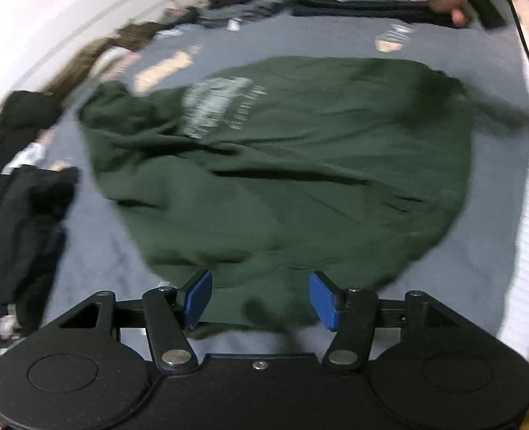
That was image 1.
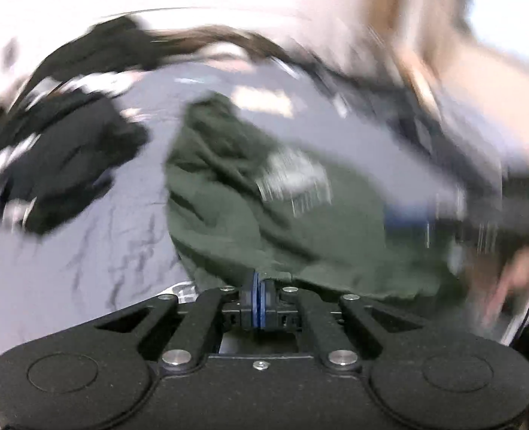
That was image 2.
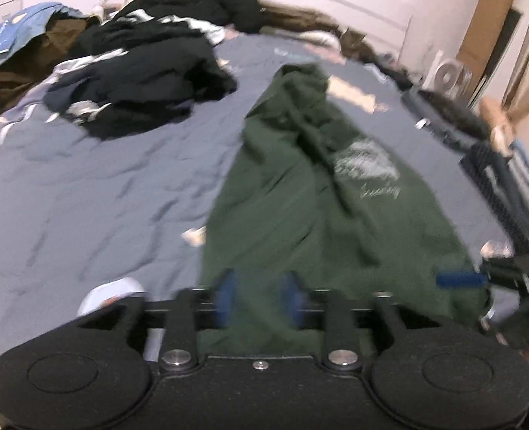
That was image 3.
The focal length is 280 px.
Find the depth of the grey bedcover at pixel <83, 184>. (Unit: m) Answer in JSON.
{"answer_m": 0.331}
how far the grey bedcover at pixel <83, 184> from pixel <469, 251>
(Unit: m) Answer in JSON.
{"answer_m": 0.664}
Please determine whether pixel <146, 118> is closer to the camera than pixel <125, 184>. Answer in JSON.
{"answer": false}
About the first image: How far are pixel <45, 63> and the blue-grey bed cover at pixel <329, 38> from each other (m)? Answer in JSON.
{"answer_m": 1.568}
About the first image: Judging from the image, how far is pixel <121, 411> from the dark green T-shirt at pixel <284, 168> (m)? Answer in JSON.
{"answer_m": 0.258}
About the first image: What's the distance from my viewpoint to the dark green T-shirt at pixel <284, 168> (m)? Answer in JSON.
{"answer_m": 0.280}
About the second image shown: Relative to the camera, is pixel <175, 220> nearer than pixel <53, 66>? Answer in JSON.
{"answer": true}
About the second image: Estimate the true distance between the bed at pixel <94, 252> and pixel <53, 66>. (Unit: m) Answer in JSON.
{"answer_m": 1.272}
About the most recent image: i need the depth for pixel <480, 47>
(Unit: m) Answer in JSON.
{"answer_m": 1.332}
